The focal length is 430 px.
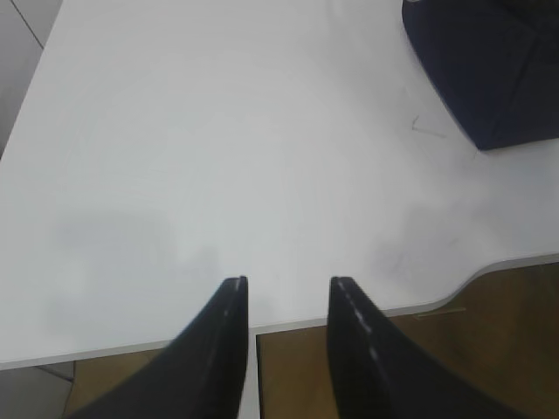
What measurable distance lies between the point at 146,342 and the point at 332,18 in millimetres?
433

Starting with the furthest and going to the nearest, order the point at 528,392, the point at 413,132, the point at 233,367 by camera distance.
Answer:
the point at 528,392, the point at 413,132, the point at 233,367

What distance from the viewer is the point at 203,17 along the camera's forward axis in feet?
1.950

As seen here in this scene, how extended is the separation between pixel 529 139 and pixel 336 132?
0.559 feet

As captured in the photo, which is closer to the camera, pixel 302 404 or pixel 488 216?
pixel 488 216

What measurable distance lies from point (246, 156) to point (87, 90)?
0.811 feet

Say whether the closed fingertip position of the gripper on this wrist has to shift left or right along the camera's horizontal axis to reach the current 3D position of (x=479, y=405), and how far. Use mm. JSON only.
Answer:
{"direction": "right", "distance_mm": 27}

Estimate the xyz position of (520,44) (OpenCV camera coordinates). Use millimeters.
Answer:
(170, -106, 306)

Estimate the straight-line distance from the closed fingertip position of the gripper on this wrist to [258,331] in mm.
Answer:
226

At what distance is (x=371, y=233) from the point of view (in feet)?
1.191

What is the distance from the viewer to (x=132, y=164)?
0.453 metres

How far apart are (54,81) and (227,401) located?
580 mm

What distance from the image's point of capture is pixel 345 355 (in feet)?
0.307

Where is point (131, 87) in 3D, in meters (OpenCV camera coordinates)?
(-0.182, -0.132, 0.529)

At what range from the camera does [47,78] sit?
22.23 inches

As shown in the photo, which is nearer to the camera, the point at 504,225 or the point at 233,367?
the point at 233,367

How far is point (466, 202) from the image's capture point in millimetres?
366

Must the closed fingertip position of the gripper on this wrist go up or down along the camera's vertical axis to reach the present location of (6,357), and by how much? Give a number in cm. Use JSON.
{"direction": "down", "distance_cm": 9.9}

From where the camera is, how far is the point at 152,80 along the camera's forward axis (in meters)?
0.531

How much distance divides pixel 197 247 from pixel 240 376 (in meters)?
0.283

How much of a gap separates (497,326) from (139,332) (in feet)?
3.418

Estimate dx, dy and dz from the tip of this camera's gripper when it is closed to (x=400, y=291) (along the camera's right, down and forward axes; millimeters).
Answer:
(90, 42, 211)

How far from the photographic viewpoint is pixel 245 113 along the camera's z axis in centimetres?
47.2

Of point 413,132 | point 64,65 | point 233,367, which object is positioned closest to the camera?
point 233,367

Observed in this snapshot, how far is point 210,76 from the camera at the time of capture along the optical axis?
51.9cm

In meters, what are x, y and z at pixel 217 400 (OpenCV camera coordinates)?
(-0.011, 0.036, 0.075)
